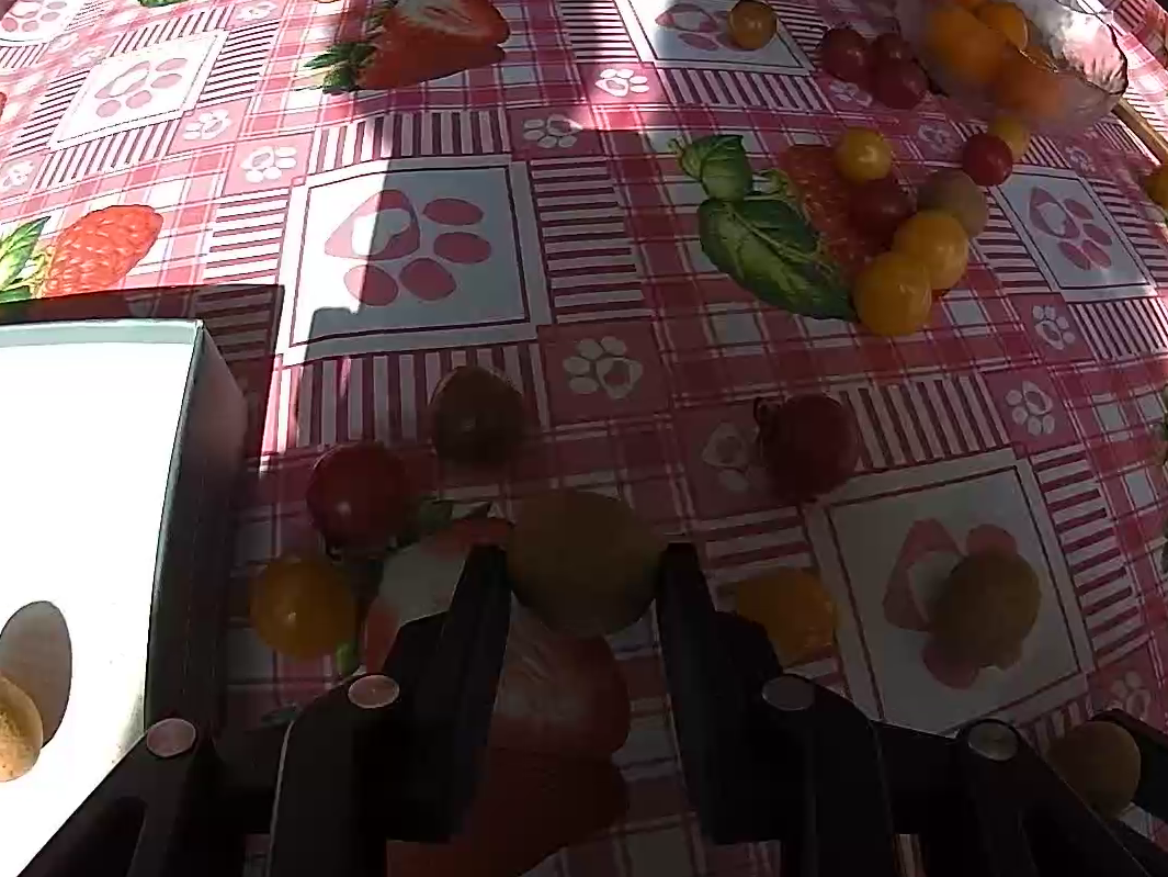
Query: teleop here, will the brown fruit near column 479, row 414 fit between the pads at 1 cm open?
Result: no
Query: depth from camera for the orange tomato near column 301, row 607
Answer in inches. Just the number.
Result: 4.6
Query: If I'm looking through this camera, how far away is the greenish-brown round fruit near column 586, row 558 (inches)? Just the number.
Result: 4.4
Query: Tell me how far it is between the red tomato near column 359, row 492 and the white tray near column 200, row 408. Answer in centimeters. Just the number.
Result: 3.8
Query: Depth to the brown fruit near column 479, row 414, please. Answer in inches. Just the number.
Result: 5.5
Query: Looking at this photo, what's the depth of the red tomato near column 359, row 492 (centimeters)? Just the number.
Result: 13.1
